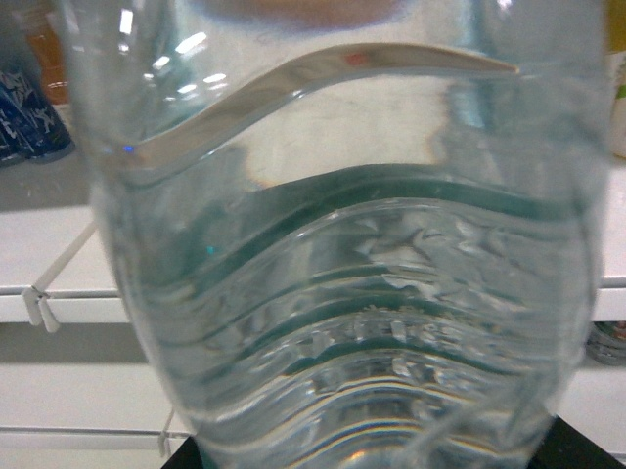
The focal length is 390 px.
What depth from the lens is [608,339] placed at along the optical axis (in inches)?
19.36

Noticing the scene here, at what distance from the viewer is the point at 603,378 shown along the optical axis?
1.706 feet

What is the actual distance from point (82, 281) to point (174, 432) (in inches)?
10.97

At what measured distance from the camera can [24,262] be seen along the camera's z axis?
1.295 feet

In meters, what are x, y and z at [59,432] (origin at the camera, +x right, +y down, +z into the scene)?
(-0.388, 0.281, 0.577)

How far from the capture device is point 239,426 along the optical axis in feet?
0.261

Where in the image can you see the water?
(342, 293)

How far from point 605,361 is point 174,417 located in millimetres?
584

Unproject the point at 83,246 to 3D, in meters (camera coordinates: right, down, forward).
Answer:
(-0.253, 0.003, 0.415)

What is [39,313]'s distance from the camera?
36.3 cm

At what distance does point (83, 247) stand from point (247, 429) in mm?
411

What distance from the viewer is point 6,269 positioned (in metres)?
0.389

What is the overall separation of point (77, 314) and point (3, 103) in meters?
0.385

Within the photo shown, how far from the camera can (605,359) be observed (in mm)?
505

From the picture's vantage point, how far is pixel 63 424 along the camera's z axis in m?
0.584
